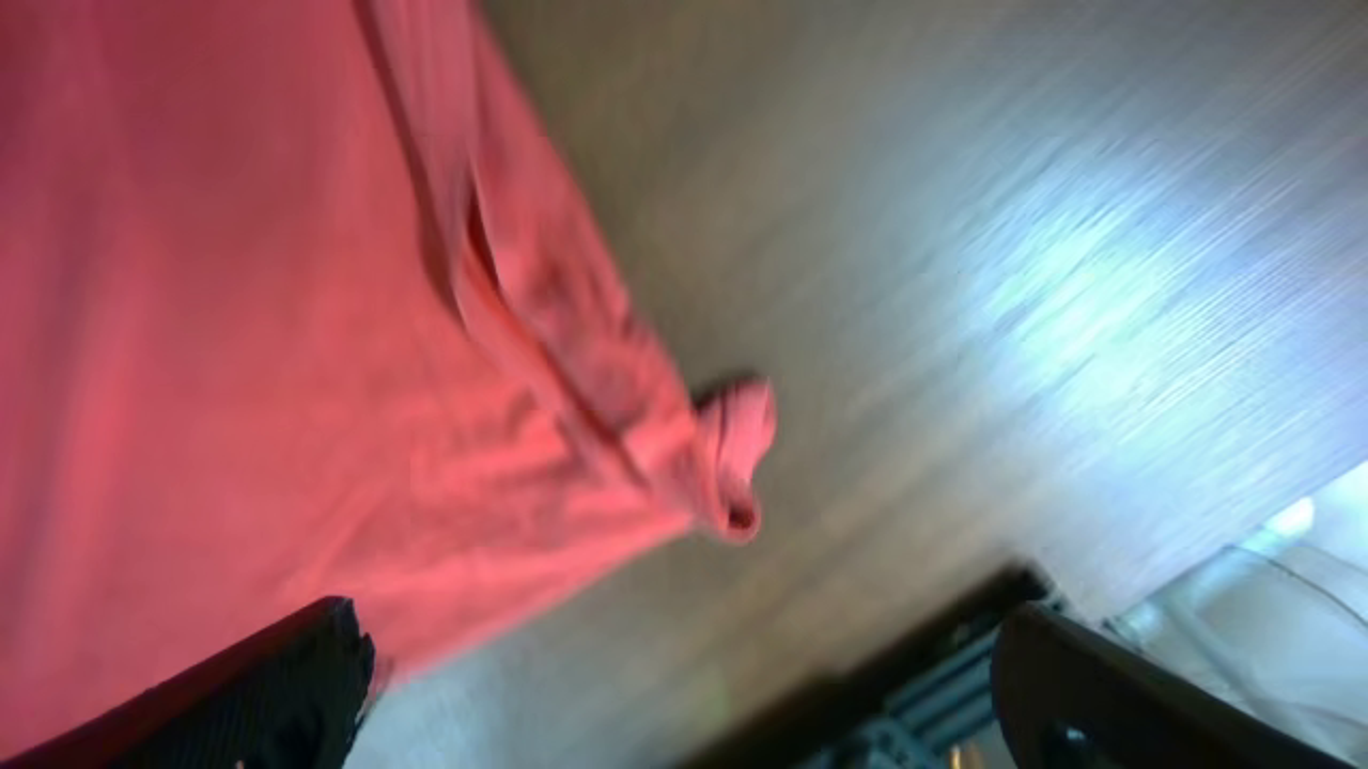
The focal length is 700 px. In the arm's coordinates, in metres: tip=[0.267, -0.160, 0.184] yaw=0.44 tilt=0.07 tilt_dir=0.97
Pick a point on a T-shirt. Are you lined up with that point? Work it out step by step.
T-shirt: at (345, 396)
Where the gripper would land: (650, 284)
Error right in the picture ~ -0.126 m
Error up in the picture ~ -0.045 m
Picture right, in the arm's axes = (cos(yaw), sin(yaw)) = (cos(0.44), sin(0.44)) = (0.905, 0.426)
Picture up, in the arm's axes = (-sin(yaw), cos(yaw)) = (-0.426, 0.905)
Move = error right * picture right + error up * picture up = -0.126 * (0.905, 0.426) + (-0.045) * (-0.426, 0.905) = (-0.095, -0.094) m
New position = tip + move = (0.267, -0.160) + (-0.095, -0.094) = (0.172, -0.254) m
Distance to move = sqrt((-0.095)**2 + (-0.094)**2) = 0.134 m
Lined up (within 0.02 m)? 0.134 >= 0.02, so no
